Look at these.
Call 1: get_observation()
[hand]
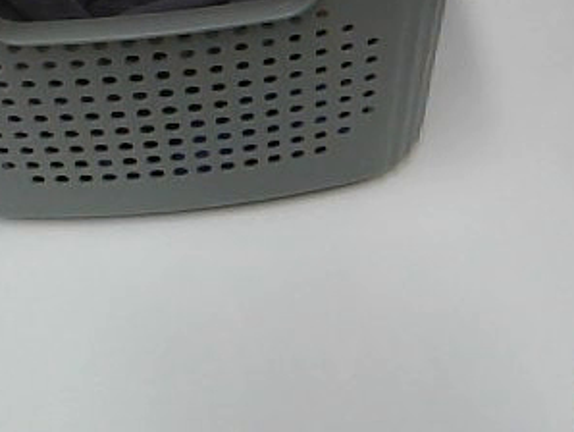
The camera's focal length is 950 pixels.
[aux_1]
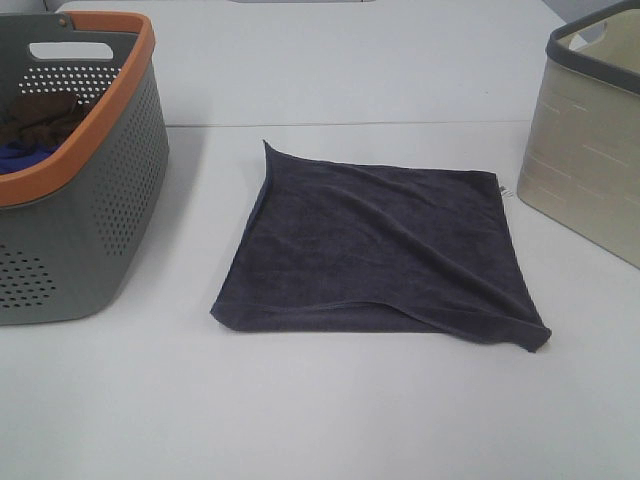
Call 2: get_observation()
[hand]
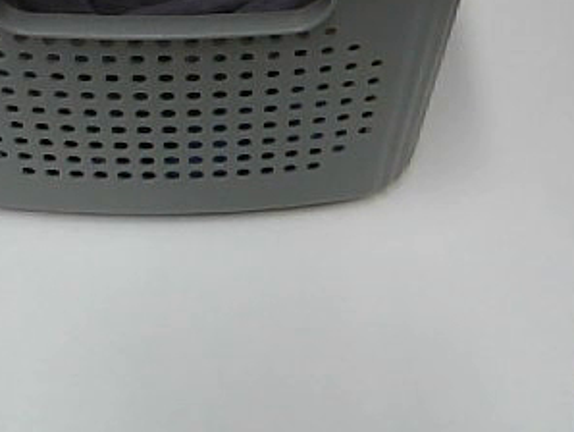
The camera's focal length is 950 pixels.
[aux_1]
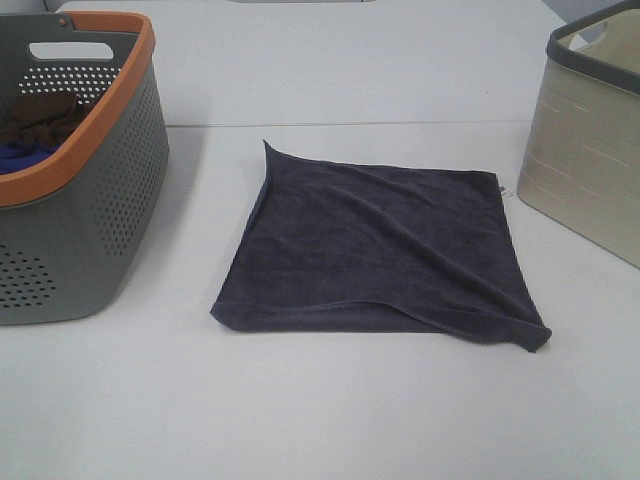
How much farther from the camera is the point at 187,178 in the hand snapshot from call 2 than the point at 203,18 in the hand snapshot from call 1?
7.9 centimetres
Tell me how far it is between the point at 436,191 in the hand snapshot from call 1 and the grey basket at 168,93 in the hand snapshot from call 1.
14.4 centimetres
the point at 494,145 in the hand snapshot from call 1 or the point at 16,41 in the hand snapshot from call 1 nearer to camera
the point at 16,41 in the hand snapshot from call 1
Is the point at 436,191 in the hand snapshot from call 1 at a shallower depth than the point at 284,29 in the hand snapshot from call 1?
no
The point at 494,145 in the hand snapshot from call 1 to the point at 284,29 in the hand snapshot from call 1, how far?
15.8 centimetres
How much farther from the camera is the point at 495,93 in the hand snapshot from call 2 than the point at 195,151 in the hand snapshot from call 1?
10.4 centimetres
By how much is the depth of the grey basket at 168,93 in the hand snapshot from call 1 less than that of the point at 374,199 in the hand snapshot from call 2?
8.7 centimetres
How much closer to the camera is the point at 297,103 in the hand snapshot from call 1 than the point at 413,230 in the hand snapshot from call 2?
6.2 centimetres
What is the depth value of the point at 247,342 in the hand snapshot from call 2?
40.2 centimetres
